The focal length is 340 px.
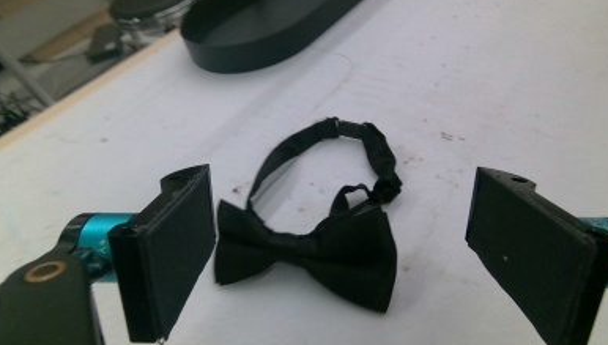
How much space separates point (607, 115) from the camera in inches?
8.39

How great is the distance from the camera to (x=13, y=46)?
138.7cm

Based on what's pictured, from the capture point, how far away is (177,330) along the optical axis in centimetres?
17.9

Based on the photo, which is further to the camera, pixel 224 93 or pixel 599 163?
pixel 224 93

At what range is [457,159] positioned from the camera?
21.4 centimetres

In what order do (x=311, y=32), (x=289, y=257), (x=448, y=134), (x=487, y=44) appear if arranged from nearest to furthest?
(x=289, y=257), (x=448, y=134), (x=487, y=44), (x=311, y=32)

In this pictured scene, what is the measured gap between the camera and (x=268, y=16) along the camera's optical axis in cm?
40.2

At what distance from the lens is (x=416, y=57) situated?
0.295 metres

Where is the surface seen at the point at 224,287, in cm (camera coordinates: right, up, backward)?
(-4.4, -6.3, -18.9)

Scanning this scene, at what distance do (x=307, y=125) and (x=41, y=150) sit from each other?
0.249 meters

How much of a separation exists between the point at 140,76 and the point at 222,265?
27.3cm

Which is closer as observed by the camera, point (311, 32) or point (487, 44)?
point (487, 44)

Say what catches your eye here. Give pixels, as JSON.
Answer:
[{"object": "black bow tie", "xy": [309, 252]}]

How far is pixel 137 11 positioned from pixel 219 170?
3.477 ft

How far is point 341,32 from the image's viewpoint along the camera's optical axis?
0.348 m

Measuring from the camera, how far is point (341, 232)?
0.165m

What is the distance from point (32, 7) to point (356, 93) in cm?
177.7

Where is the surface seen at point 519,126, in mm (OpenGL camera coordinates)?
(141, 30, -222)
